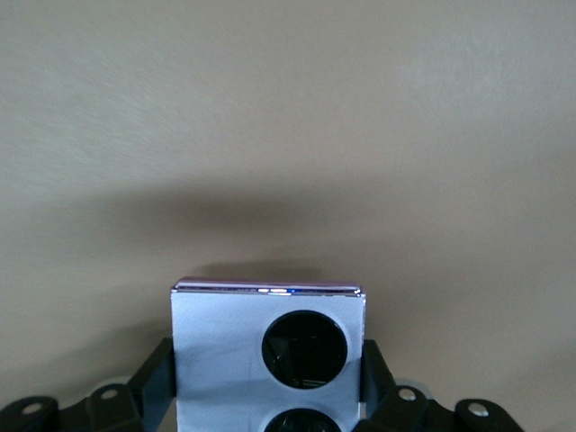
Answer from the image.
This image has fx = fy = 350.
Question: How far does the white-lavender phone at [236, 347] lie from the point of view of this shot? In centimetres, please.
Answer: 13.3 cm.

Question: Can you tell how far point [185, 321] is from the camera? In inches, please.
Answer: 5.2 in.

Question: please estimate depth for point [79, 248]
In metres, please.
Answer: 0.158 m.

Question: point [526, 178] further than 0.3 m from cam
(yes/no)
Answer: No.

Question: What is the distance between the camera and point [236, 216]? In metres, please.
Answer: 0.178 m.

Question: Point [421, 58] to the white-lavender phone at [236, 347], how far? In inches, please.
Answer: 7.1 in.

